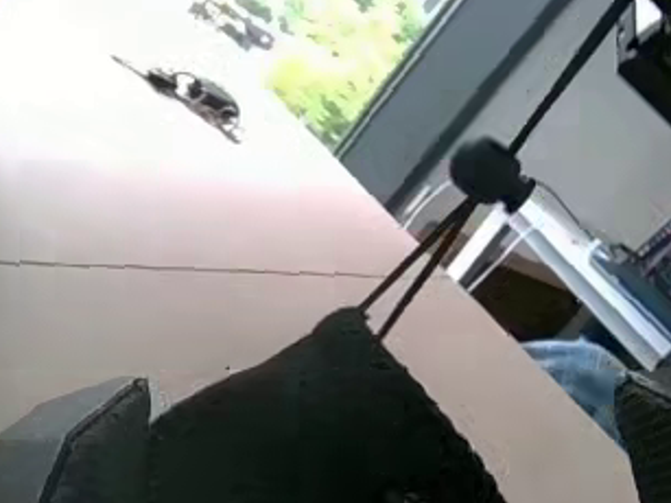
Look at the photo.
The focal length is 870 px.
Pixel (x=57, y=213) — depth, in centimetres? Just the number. 40.8
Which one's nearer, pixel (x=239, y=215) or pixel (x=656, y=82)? pixel (x=656, y=82)
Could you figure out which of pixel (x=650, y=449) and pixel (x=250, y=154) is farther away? pixel (x=250, y=154)
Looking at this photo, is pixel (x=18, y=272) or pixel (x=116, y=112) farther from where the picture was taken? pixel (x=116, y=112)
